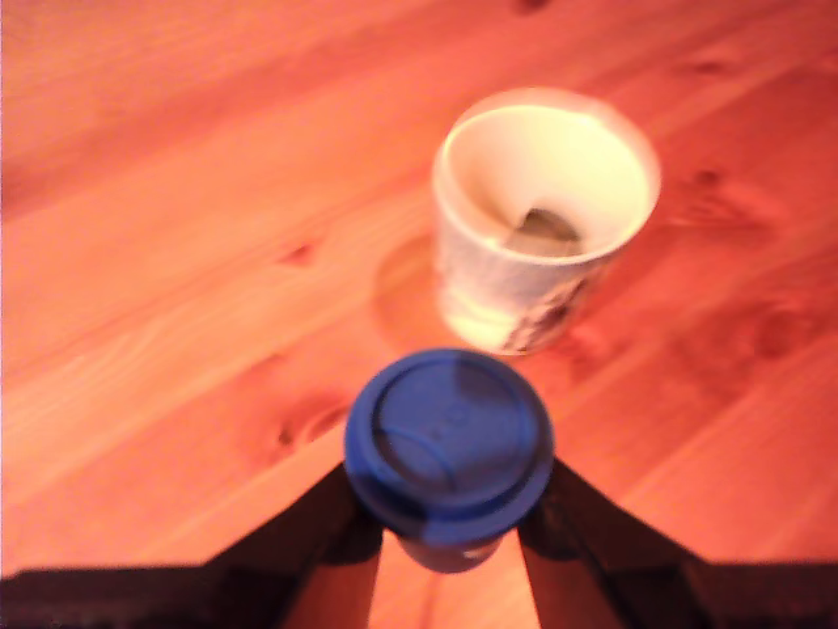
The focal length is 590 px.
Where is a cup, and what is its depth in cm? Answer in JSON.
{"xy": [530, 153], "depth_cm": 26.5}
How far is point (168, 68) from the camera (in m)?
0.367
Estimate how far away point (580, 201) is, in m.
0.265
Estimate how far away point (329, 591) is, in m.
0.083
